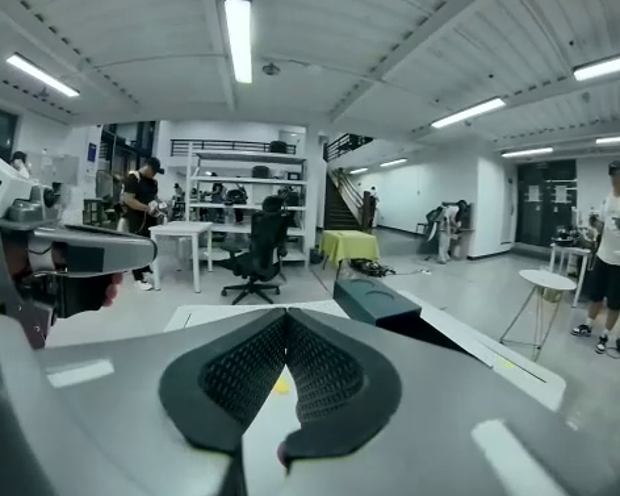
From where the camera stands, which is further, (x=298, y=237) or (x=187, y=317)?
(x=298, y=237)

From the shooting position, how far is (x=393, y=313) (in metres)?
0.48

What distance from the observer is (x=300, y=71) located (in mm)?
2056

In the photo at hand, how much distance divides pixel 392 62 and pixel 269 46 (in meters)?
1.44

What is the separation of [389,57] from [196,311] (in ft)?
9.54

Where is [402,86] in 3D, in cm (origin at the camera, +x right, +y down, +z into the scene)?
(143.1, -228.3, 220.1)

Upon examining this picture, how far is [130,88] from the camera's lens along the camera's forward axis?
1.80 metres

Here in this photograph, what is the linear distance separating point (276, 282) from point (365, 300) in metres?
2.31

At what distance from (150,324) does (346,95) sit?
401.0cm

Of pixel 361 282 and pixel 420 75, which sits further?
pixel 420 75

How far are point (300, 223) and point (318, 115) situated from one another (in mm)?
2179

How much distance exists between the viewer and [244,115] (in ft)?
10.20

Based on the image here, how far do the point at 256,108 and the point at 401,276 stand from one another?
4.00 meters

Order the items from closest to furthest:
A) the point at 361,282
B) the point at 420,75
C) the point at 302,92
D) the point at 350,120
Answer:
the point at 361,282 < the point at 420,75 < the point at 302,92 < the point at 350,120

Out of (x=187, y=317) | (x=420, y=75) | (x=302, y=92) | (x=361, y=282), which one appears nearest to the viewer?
(x=187, y=317)

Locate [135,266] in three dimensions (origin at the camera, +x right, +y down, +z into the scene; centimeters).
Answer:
(-15.0, 2.2, 13.8)

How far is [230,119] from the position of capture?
308.6 cm

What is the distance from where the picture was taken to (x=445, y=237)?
3908 mm

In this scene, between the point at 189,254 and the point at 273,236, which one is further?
the point at 189,254

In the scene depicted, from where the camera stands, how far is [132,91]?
1.88 m

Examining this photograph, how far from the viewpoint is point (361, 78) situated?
1875mm

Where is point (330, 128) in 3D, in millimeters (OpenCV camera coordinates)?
(455, -2393, 3551)

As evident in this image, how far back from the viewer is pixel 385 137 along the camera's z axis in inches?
151.56
